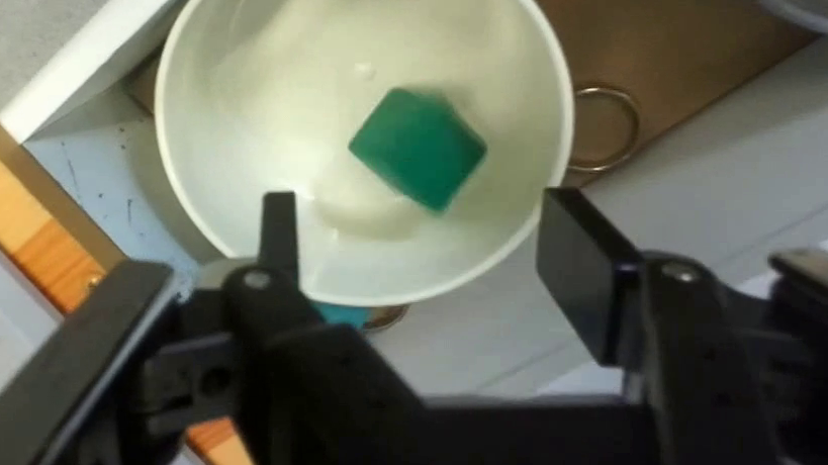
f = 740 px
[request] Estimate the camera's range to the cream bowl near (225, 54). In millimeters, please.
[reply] 259 millimeters
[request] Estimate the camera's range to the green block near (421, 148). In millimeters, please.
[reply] 258 millimeters
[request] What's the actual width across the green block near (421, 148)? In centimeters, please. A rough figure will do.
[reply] 4 centimeters
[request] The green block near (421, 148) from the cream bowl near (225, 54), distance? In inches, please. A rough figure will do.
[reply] 3 inches
